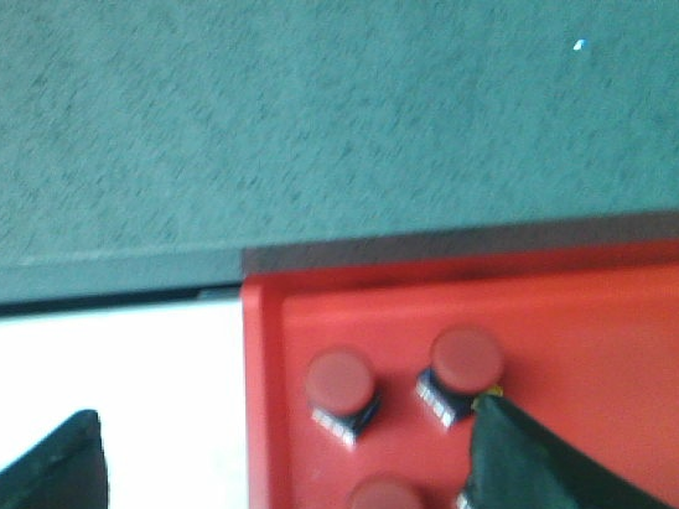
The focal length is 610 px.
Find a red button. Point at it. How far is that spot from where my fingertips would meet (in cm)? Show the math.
Where the fingertips would meet: at (297, 450), depth ≈ 11.7 cm
Red button: at (466, 353), depth ≈ 32.2 cm
Forward = object depth - fingertip depth = 32.2 - 11.7 = 20.5 cm
Right of the fingertips ≈ 9.4 cm
Down from the fingertips ≈ 0.5 cm
Distance = sqrt(forward^2 + right^2 + down^2) = sqrt(20.5^2 + 9.4^2 + 0.5^2) = 22.6 cm
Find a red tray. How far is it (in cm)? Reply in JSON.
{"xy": [587, 321], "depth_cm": 39.9}
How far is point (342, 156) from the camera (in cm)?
36.5
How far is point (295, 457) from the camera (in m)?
0.379
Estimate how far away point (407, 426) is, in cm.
38.0
